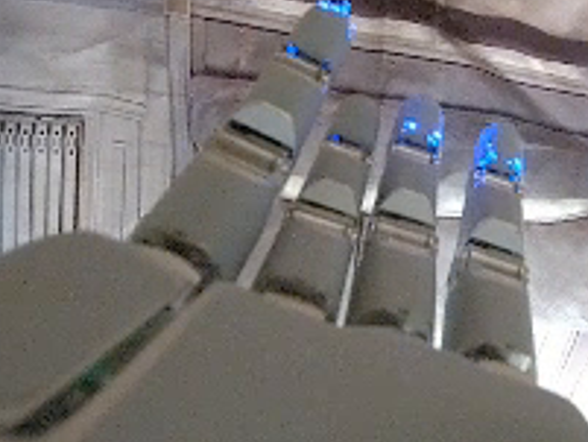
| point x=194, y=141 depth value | 28.8in. |
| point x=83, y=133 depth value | 30.0in. |
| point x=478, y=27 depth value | 29.2in. |
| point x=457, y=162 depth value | 29.1in. |
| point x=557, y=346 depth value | 33.4in. |
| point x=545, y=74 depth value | 30.4in. |
